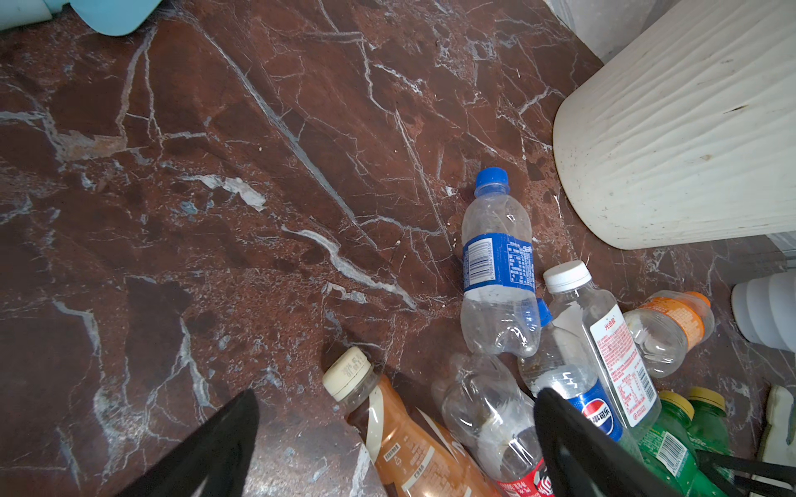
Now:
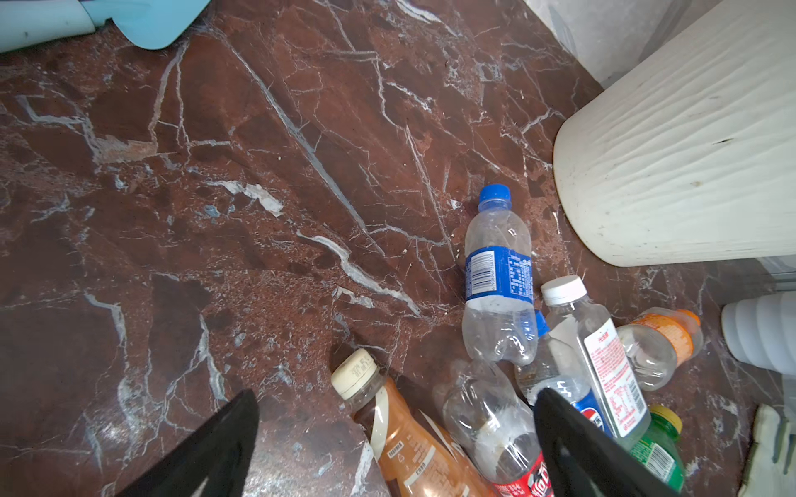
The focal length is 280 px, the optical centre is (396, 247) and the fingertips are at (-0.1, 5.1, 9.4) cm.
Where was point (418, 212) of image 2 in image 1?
[411, 200]
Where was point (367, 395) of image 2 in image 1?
[361, 395]
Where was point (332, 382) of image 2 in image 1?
[324, 383]
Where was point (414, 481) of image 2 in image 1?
[413, 485]
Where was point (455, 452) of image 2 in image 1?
[456, 451]
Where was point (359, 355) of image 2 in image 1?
[351, 353]
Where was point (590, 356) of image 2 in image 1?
[596, 344]
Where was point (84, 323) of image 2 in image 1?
[54, 332]
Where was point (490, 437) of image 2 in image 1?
[493, 434]
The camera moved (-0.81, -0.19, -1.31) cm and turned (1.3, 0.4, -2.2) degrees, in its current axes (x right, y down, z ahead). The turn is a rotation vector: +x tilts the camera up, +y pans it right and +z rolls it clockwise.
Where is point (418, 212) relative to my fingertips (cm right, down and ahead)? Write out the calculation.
Match in image 1: (411, 200)
Lens distortion: small
Corrected for the turn = (411, 200) rotated by (-1.3, -0.4, 2.2) degrees = (411, 207)
Parallax in x = 411 - 418 = -7 px, too small to triangulate
Depth by eye: about 27.8 cm
Right of the camera: about 2.2 cm
Down from the camera: about -3.3 cm
From the fingertips = (right, down, depth) - fingertips = (2.2, -3.3, 27.8) - (-0.1, 5.1, 9.4) = (2.3, -8.4, 18.4) cm
Between the fingers? no
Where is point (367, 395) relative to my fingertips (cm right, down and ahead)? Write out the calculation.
Match in image 1: (361, 395)
Lens distortion: small
Corrected for the turn = (361, 395) rotated by (-1.3, -0.4, 2.2) degrees = (353, 402)
Parallax in x = 353 - 367 = -14 px
Pixels from centre = 353 - 396 = -43 px
Depth = (focal length * move right - pixels from centre * move ahead) / parallax = (280 * (-0.81) - (-43) * (-1.31)) / (-14) = (-226.8 - 56.33) / (-14) = -283.13 / (-14) = 20.2 cm
Right of the camera: about -2.1 cm
Down from the camera: about 10.0 cm
From the fingertips = (right, down, depth) - fingertips = (-2.1, 10.0, 20.2) - (-0.1, 5.1, 9.4) = (-2.0, 4.9, 10.8) cm
Between the fingers? no
